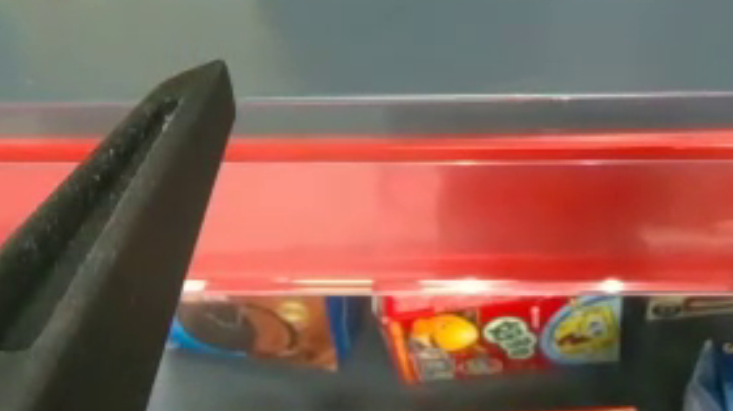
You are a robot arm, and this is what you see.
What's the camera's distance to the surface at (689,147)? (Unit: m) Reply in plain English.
The distance between the lens and the surface at (689,147) is 0.176 m.
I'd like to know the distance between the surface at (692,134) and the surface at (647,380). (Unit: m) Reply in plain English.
The straight-line distance between the surface at (692,134) and the surface at (647,380) is 0.390 m.
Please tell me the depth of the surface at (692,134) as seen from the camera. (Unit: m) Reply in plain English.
In camera coordinates, the surface at (692,134) has a depth of 0.181 m.
